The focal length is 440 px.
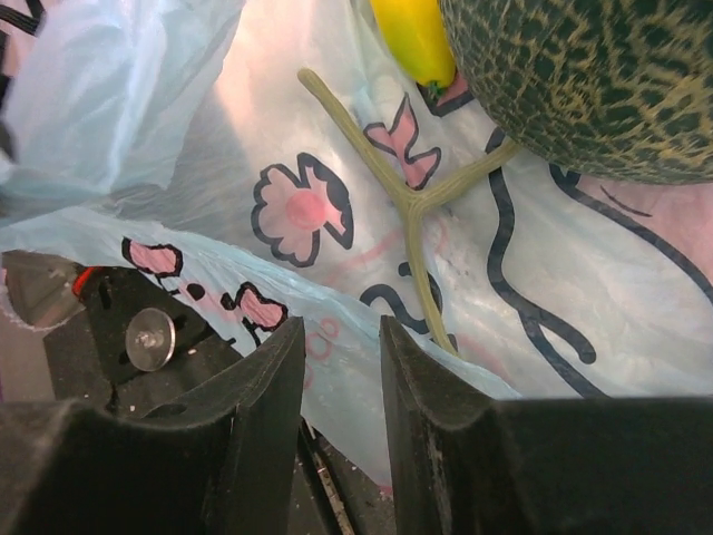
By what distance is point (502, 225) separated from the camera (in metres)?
0.163

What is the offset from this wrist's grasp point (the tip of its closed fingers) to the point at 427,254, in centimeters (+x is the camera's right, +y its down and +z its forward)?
(3.3, -2.6, 2.4)

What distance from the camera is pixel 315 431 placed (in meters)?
0.183

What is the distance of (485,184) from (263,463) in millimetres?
130

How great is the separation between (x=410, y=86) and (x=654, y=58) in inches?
4.88

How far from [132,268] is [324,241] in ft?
0.348

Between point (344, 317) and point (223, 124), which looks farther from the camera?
point (223, 124)

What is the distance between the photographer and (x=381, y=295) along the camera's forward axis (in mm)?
177

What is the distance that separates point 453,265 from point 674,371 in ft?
0.258

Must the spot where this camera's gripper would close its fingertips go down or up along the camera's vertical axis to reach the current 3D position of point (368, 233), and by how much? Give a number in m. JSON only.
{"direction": "up", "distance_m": 0.035}

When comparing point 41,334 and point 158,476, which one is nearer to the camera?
point 158,476

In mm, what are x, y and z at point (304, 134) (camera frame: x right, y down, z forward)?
(-25, -62, 201)

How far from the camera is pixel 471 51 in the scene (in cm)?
10.2

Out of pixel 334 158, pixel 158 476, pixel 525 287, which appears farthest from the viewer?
pixel 334 158

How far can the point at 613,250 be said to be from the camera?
0.486ft

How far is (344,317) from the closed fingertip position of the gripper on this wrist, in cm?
1.7

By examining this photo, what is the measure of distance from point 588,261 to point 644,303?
0.022 metres

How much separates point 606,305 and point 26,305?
0.295 meters

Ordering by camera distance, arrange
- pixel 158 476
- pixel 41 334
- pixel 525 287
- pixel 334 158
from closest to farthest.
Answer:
pixel 158 476 → pixel 525 287 → pixel 334 158 → pixel 41 334

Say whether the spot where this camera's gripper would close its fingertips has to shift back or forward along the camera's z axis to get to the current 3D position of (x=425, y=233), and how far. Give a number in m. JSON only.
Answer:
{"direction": "forward", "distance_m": 0.025}

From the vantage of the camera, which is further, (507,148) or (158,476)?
(507,148)

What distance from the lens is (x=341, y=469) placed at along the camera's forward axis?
0.570ft

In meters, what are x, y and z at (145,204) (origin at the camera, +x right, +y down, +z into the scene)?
(-0.108, -0.033, 0.219)

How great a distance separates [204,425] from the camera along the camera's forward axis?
2.38 inches

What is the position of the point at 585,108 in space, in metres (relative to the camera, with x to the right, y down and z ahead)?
(0.046, -0.033, 0.088)

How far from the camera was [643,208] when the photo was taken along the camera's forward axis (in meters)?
0.145

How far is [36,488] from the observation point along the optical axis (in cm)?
3.1
